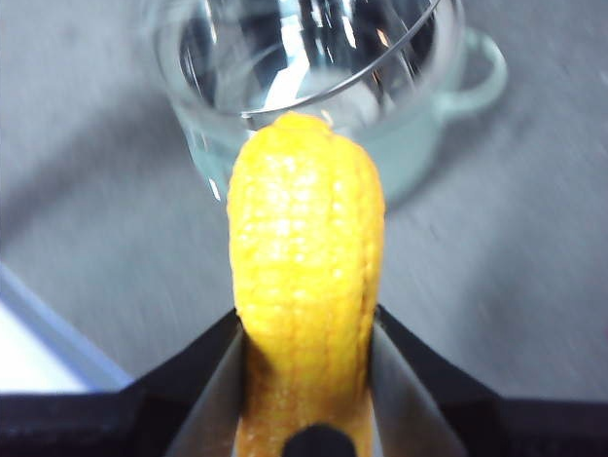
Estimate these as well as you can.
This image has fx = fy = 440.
Q1. what depth is the corn at pixel (304, 289) at
In cm, please.
A1. approx. 10.2 centimeters

Q2. what depth is pixel (305, 245) at
In cm, please.
A2. approx. 10.1 centimeters

Q3. what depth is pixel (101, 87) at
In cm, please.
A3. approx. 51.8 centimeters

Q4. what depth is pixel (547, 298) at
In cm, please.
A4. approx. 36.7 centimeters

Q5. what depth is pixel (137, 310) at
In cm, please.
A5. approx. 40.0 centimeters

Q6. what depth is pixel (238, 97) at
In cm, please.
A6. approx. 43.7 centimeters

